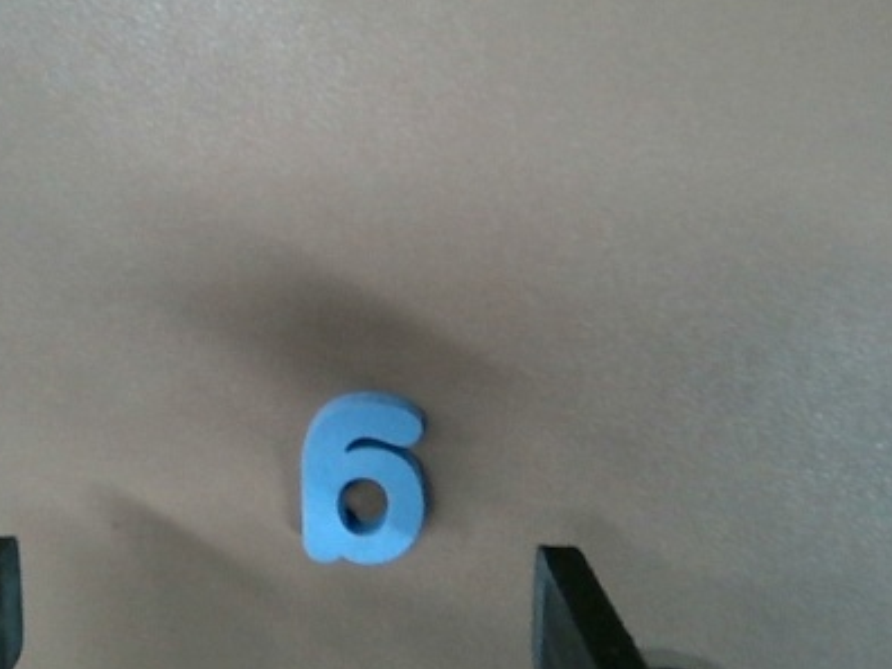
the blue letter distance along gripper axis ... 13mm
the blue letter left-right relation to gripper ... Right
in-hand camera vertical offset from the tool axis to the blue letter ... Up 16mm
